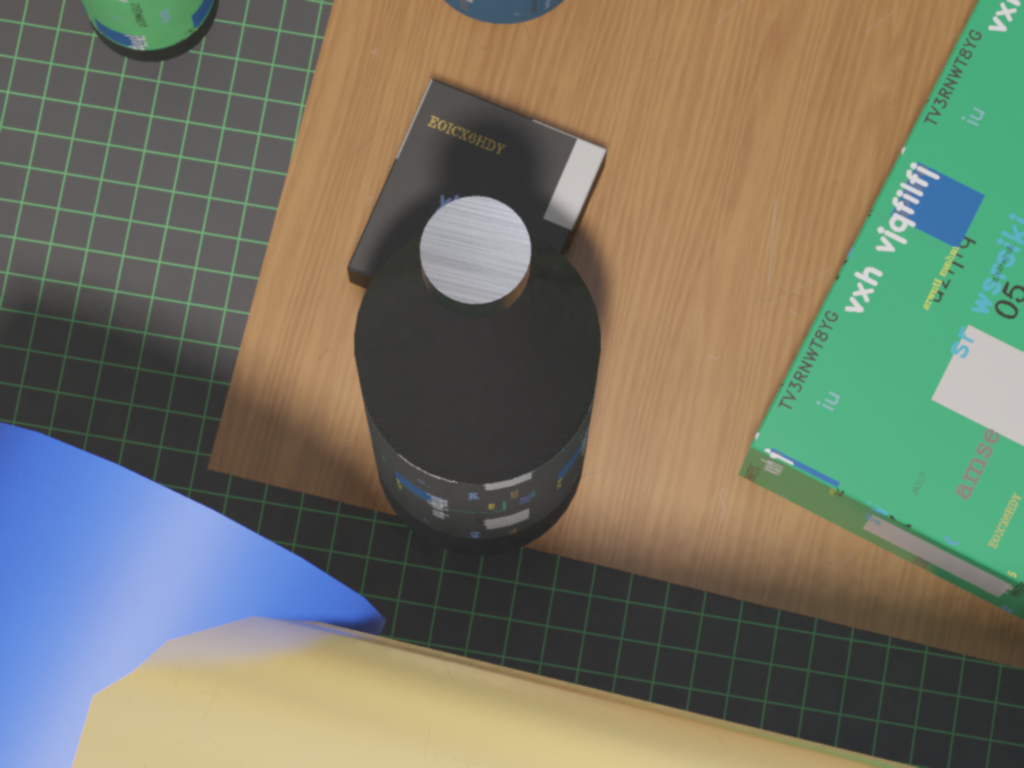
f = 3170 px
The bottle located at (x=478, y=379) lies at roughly 93cm from the camera.
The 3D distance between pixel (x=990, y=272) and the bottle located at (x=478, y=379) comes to 26cm.
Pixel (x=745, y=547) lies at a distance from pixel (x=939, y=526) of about 9cm.
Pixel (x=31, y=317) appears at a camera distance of 116cm.
